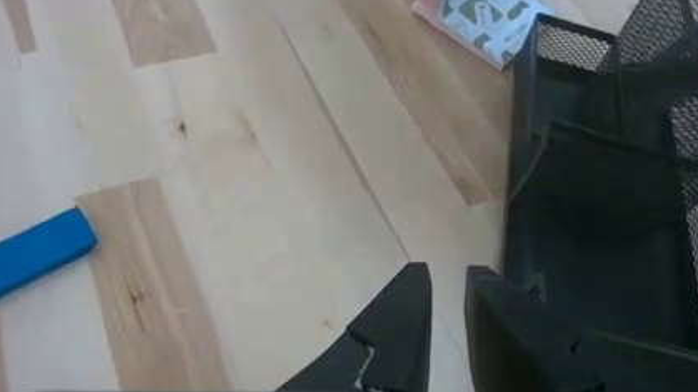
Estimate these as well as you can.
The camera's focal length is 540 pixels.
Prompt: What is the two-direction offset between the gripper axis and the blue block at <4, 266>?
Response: 17.2 centimeters left, then 5.0 centimeters down

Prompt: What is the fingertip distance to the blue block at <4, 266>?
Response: 20.5 centimeters

